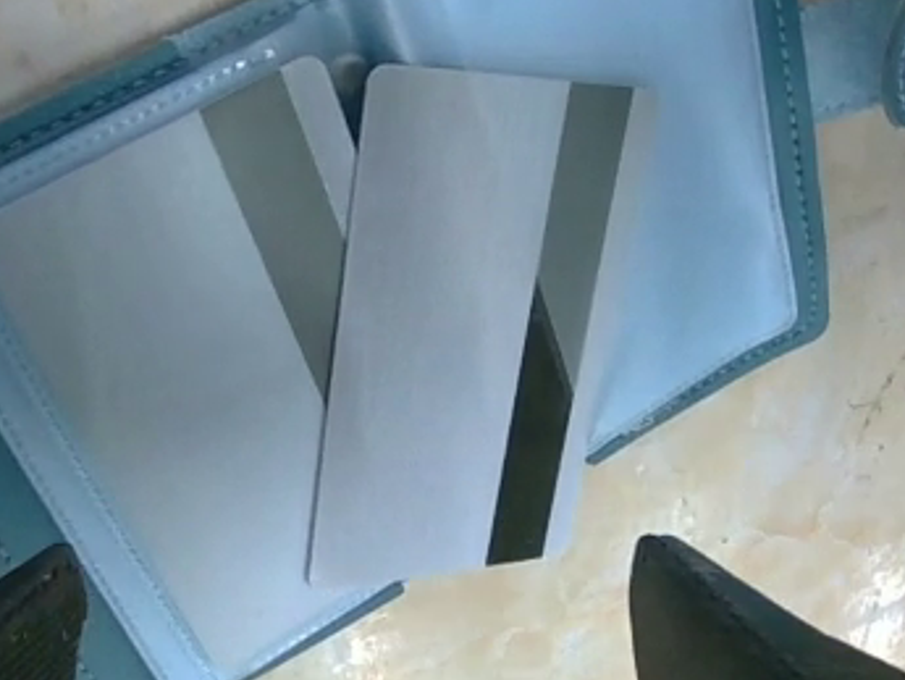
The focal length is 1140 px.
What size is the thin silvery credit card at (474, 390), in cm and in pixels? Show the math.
True size: about 8.5 cm
Endpoints: (452, 568), (513, 76)
Size in the image = sqrt((513 - 452)^2 + (568 - 76)^2) = 496 px
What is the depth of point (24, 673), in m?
0.120
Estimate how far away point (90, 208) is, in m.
0.151
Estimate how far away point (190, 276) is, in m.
0.161
